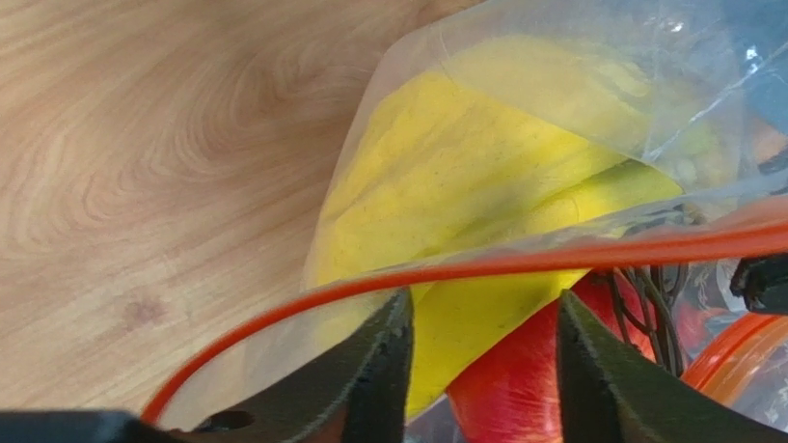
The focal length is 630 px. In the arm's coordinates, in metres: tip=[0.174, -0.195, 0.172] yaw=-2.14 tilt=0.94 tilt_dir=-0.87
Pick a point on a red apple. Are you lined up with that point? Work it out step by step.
Red apple: pixel (502, 393)
Where the gripper would land if it went straight down: (485, 303)
Offset right in the picture ≈ 0.010 m
Offset up in the picture ≈ -0.025 m
Picture right, in the arm's axes = (cos(yaw), sin(yaw)) = (cos(-2.14), sin(-2.14)) = (-0.539, -0.842)
Picture up, in the arm's axes = (-sin(yaw), cos(yaw)) = (0.842, -0.539)
Move = offset right * picture right + offset up * picture up = 0.010 * (-0.539, -0.842) + (-0.025) * (0.842, -0.539) = (-0.026, 0.005) m
New position = tip + move = (0.174, -0.195) + (-0.026, 0.005) = (0.148, -0.190) m
Length of the move = sqrt((-0.026)^2 + 0.005^2) = 0.026 m
Lined up (within 0.02 m)? 0.026 >= 0.02, so no
